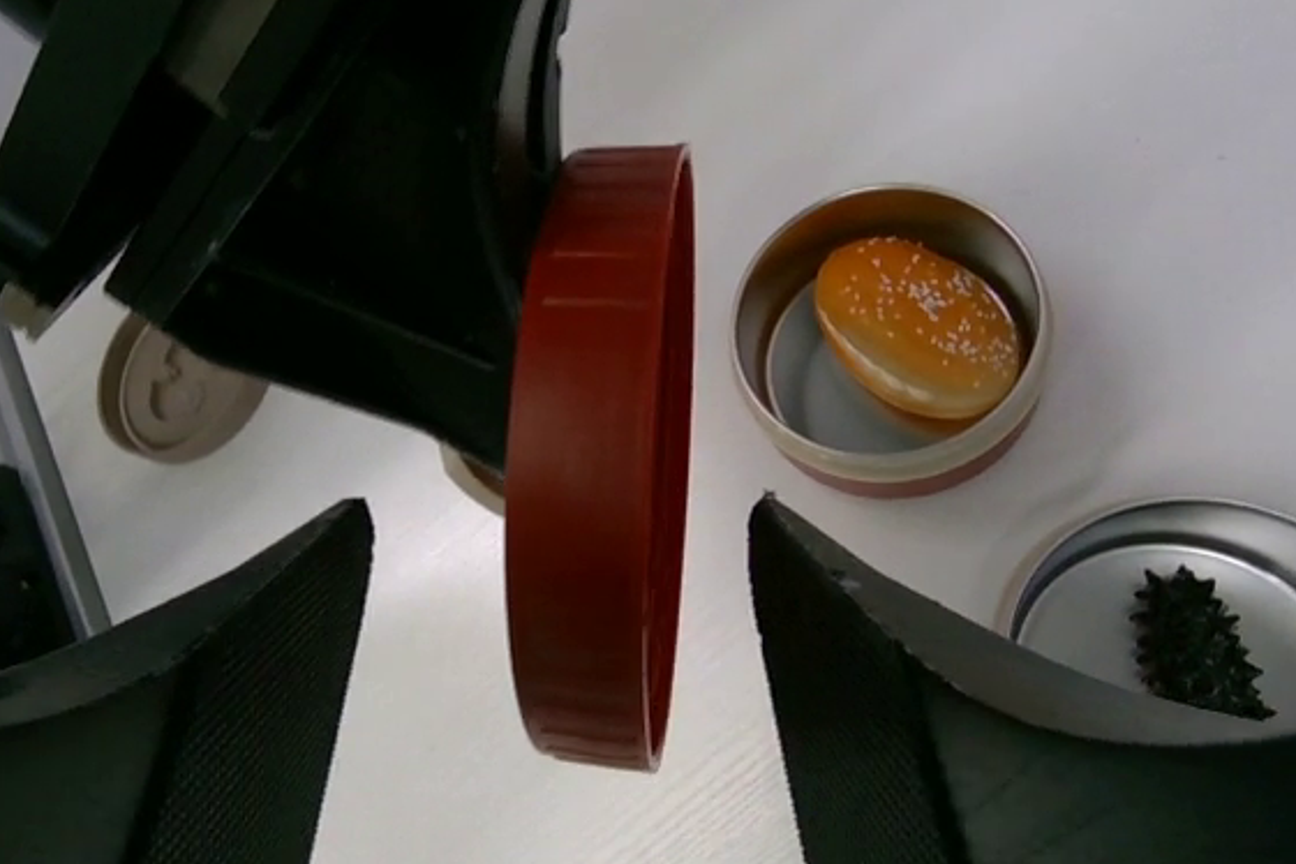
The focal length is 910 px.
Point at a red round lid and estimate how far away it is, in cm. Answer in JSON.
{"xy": [601, 391], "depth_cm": 12.2}
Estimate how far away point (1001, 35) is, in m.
0.407
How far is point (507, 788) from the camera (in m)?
0.372
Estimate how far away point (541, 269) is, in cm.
13.1
